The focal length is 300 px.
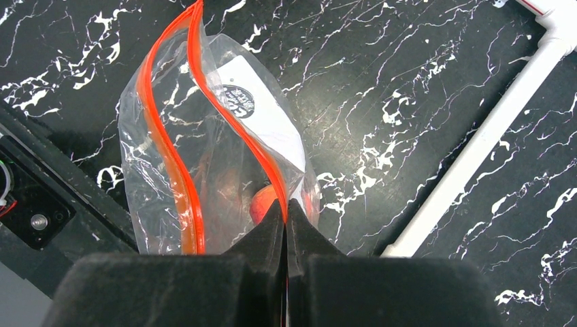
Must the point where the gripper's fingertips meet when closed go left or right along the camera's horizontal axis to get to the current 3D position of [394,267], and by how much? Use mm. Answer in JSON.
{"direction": "right", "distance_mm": 20}

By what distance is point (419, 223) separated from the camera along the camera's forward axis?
356mm

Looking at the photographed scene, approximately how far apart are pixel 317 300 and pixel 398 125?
36.5 centimetres

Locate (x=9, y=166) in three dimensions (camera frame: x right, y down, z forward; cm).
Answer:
(-33.5, 0.0, 35.1)

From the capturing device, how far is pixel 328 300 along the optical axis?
0.03 metres

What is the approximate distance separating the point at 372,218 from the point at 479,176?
0.481 ft

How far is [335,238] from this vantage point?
378 mm

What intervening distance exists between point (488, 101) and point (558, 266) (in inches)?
9.40

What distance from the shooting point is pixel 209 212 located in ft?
0.81

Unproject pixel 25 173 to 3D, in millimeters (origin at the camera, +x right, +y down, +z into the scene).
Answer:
(-324, 8, 358)

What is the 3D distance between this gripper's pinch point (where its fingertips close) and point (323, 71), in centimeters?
25.3

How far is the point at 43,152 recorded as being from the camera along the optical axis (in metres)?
0.36

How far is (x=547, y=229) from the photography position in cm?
38.2

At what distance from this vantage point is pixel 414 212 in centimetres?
37.7

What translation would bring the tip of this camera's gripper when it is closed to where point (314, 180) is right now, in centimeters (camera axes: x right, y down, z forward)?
(3.9, -0.1, 21.7)

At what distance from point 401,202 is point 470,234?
10.3 cm

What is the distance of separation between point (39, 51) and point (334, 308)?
18.47 inches

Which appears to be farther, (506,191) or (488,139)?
(506,191)

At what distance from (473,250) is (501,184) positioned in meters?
0.09

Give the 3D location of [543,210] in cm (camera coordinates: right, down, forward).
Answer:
(33.1, 5.8, 38.0)

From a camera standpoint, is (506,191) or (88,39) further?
(506,191)

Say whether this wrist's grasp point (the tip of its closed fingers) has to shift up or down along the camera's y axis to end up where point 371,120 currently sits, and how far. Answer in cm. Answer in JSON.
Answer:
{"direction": "up", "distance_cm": 7.4}

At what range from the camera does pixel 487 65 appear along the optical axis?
36.1 cm

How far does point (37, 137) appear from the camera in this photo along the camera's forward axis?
36.1cm
